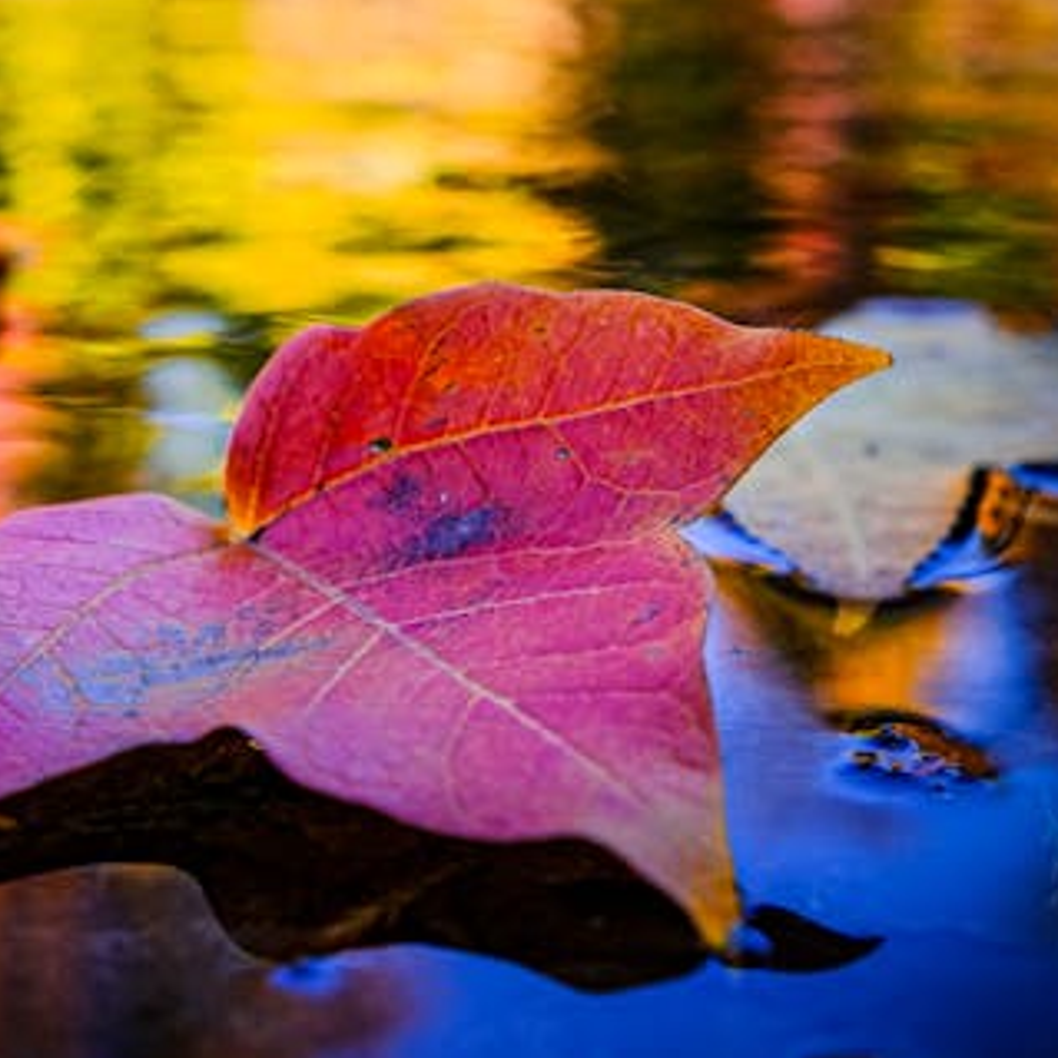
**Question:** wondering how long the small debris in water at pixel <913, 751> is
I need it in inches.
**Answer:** 0.6 inches.

